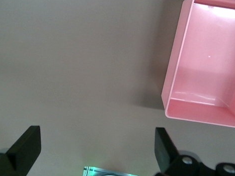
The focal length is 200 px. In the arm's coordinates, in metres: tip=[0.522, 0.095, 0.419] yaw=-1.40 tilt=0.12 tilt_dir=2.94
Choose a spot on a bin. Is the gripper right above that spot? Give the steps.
Bin: pixel (173, 75)
Going straight down, the gripper lands at: (113, 48)
Offset right in the picture ~ 0.156 m
Offset up in the picture ~ -0.056 m
Picture right, in the arm's axes = (cos(yaw), sin(yaw)) = (cos(-1.40), sin(-1.40)) = (0.170, -0.985)
Picture up, in the arm's axes = (-sin(yaw), cos(yaw)) = (0.985, 0.170)
Move = offset right * picture right + offset up * picture up = 0.156 * (0.170, -0.985) + (-0.056) * (0.985, 0.170) = (-0.029, -0.163) m
Target = tip + move = (0.522, 0.095) + (-0.029, -0.163) = (0.493, -0.068) m
Distance to move = sqrt((-0.029)**2 + (-0.163)**2) = 0.166 m
Lined up (within 0.02 m)? 0.166 >= 0.02, so no
